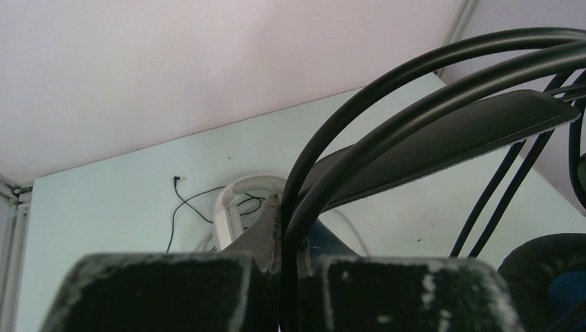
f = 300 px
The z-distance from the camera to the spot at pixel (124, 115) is 0.646 m.
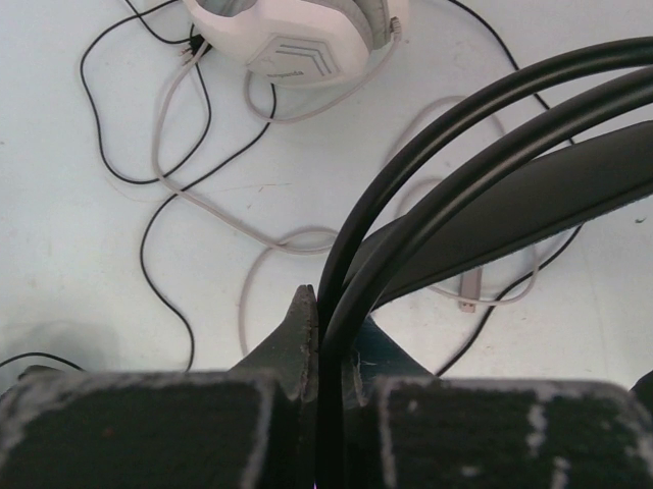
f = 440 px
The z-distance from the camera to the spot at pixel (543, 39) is 0.456 m.
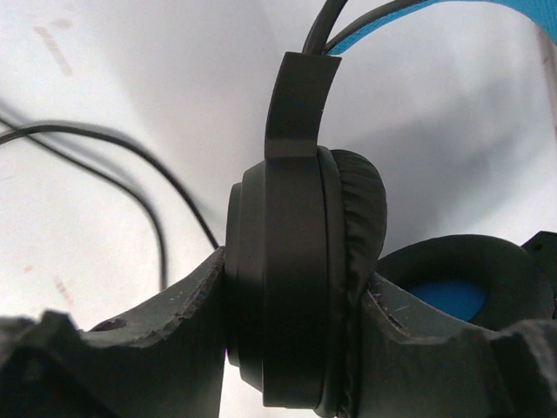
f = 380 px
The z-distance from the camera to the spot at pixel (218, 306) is 0.108 m.
